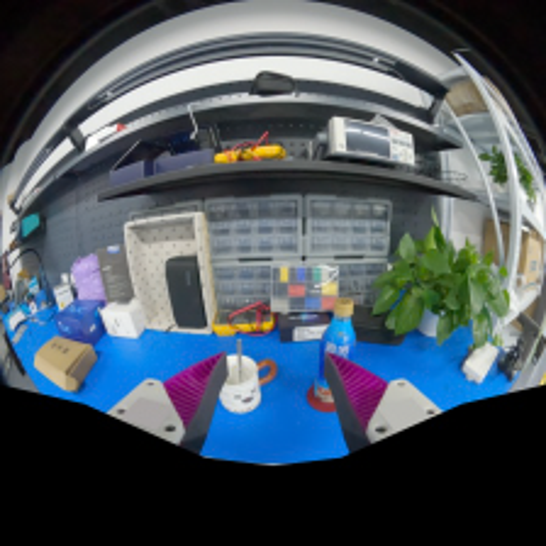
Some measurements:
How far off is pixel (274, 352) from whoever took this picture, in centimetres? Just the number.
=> 52.2
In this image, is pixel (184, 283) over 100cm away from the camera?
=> no
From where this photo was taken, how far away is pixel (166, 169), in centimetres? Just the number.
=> 50.7
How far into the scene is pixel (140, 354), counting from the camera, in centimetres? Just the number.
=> 47.9
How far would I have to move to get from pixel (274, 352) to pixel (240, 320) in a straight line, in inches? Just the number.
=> 5.7
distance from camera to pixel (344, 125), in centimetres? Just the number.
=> 34.7
